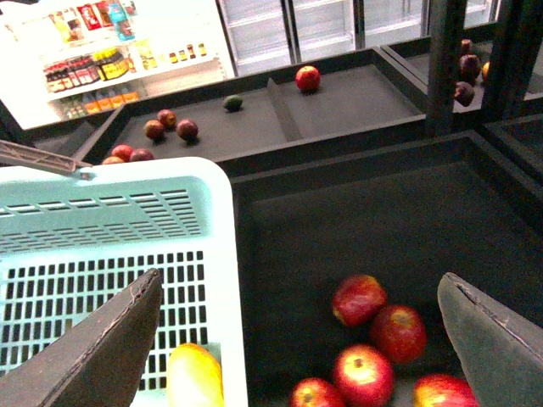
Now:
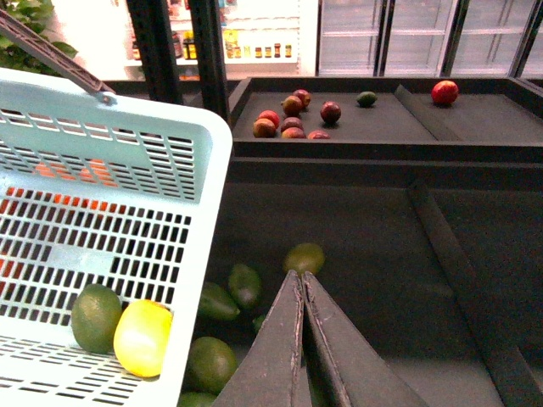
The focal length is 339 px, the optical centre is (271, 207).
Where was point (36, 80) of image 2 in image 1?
[3, 178]
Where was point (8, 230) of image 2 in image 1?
[22, 314]
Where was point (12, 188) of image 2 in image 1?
[12, 270]
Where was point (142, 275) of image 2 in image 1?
[171, 323]
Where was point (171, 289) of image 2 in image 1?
[204, 329]
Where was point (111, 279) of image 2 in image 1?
hidden
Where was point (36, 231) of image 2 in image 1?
[50, 307]
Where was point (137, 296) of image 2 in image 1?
[171, 345]
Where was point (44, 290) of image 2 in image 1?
hidden
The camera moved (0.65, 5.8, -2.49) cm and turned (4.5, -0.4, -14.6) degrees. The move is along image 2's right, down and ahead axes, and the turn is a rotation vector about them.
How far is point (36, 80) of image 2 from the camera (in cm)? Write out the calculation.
Match in image 1: (3, 178)
Lens distortion: small
With the camera's turn undone = (3, 178) rotated by (-4.5, 0.4, 14.6) degrees = (22, 139)
Parallax in y = 139 − 80 = 59 px
Pixels from centre = 139 − 207 = -68 px
Depth = (focal length × move down − pixels from centre × move ahead) ÷ parallax = (339 × 5.8 − (-68) × (-2.49)) ÷ 59 = (1966.2 − 169.32) ÷ 59 = 1796.88 ÷ 59 = 30.5 cm
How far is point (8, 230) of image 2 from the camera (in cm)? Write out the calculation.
Match in image 1: (22, 314)
Lens distortion: small
With the camera's turn undone = (22, 314) rotated by (-4.5, 0.4, 14.6) degrees = (-2, 275)
Parallax in y = 275 − 230 = 45 px
Pixels from centre = 275 − 207 = 68 px
Depth = (focal length × move down − pixels from centre × move ahead) ÷ parallax = (339 × 5.8 − 68 × (-2.49)) ÷ 45 = (1966.2 − (-169.32)) ÷ 45 = 2135.52 ÷ 45 = 47.5 cm
